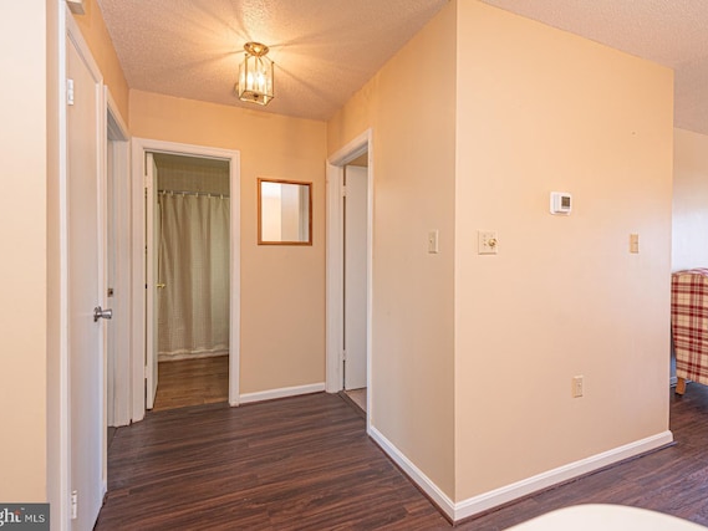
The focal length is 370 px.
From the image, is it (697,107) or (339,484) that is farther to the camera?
(697,107)

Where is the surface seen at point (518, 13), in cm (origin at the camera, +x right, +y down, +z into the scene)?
(79, -122, 176)

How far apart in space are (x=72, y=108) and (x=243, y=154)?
1.63m

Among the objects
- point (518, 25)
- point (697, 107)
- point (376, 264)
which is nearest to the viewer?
point (518, 25)

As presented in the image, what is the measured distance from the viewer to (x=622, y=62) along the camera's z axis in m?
2.12

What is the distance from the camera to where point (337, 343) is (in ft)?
10.7

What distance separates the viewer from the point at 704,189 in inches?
140

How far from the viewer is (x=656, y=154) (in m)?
2.26

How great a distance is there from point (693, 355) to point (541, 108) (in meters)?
2.53

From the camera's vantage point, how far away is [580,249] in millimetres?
2005

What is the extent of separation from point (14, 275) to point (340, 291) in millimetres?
2346

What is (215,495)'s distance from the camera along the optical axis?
188cm

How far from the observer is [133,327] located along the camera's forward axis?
272 cm

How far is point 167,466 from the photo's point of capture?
2139 mm

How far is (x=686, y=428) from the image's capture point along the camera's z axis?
2.55 meters

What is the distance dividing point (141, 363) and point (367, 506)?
76.5 inches

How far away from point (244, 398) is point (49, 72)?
251 centimetres

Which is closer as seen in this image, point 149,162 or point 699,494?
point 699,494

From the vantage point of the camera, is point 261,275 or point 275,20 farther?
point 261,275

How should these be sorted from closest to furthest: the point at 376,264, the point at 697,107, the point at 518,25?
the point at 518,25 → the point at 376,264 → the point at 697,107

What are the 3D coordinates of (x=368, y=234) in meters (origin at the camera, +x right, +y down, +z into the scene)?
(0.10, -0.21, 2.47)

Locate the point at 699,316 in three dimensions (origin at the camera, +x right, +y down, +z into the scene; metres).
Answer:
(2.72, 0.40, 2.85)

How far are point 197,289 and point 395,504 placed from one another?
11.3 feet
